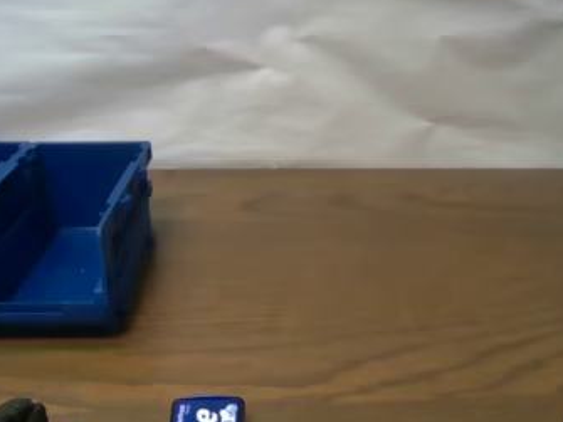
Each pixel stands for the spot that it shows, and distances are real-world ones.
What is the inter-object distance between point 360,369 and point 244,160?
327 mm

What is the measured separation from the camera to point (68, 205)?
488 mm

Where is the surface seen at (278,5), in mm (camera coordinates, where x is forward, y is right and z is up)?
(537, -2, 196)

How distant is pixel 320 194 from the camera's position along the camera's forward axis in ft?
1.874

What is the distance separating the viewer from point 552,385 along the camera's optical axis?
0.330 metres

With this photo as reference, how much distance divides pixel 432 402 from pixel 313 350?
0.083 meters

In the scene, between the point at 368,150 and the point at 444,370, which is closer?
the point at 444,370

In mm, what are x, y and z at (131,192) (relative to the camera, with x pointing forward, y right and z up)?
(401, -106, 13)

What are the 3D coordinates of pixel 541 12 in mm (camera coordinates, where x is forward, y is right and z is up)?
(552, 265, 201)

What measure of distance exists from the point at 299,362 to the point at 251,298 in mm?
77

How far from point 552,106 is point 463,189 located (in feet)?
0.469

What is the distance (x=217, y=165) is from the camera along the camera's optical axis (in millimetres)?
618

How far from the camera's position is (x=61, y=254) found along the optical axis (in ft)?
1.510

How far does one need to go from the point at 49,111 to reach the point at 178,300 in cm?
28.9

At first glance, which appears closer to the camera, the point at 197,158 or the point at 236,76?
the point at 236,76

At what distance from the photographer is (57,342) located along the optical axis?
0.368 meters

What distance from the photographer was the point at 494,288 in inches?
16.62

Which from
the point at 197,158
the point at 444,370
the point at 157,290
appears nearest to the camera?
the point at 444,370

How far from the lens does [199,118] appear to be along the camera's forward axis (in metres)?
0.590

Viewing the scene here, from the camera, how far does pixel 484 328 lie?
37.8 centimetres

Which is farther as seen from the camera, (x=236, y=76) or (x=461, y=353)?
(x=236, y=76)

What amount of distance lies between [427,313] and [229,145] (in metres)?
0.305

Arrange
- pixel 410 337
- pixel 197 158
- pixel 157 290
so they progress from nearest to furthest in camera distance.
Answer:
pixel 410 337, pixel 157 290, pixel 197 158
